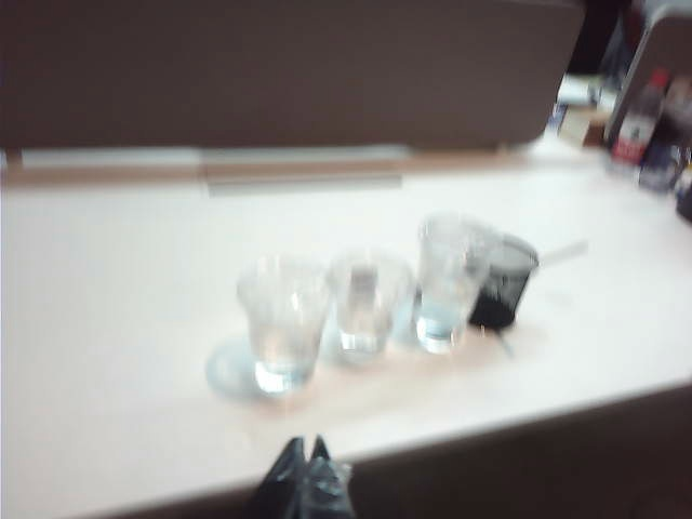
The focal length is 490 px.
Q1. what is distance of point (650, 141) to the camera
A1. 43.4 inches

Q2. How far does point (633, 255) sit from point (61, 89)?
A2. 39.4 inches

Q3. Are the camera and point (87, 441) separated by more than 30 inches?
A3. no

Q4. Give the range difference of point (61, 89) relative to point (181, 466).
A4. 14.9 inches

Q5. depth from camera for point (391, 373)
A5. 22.0 inches

